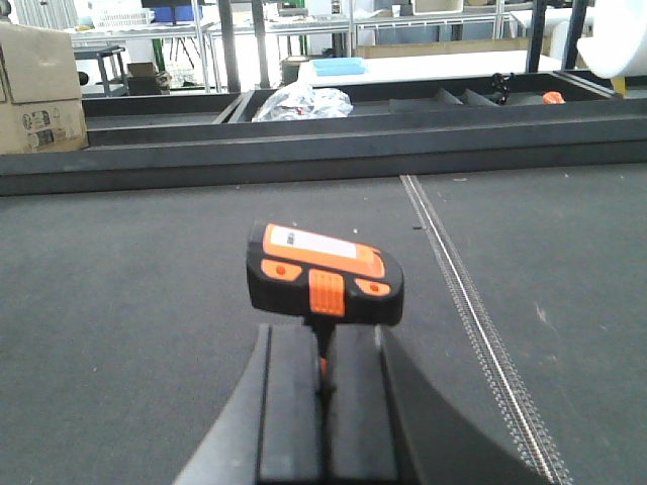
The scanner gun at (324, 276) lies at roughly 296mm from the camera.
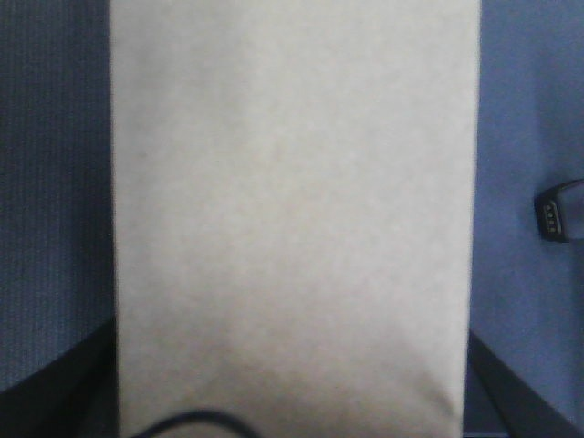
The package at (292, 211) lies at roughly 71mm from the camera.
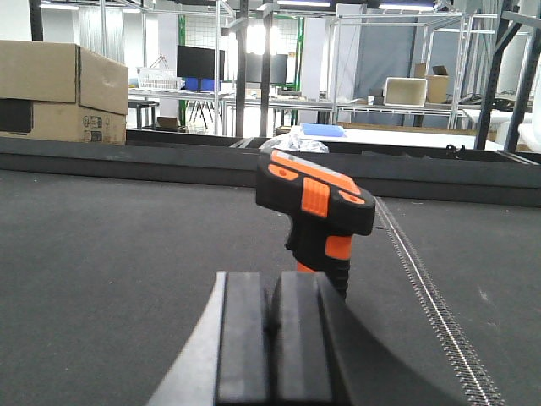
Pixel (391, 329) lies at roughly 428mm from the camera.
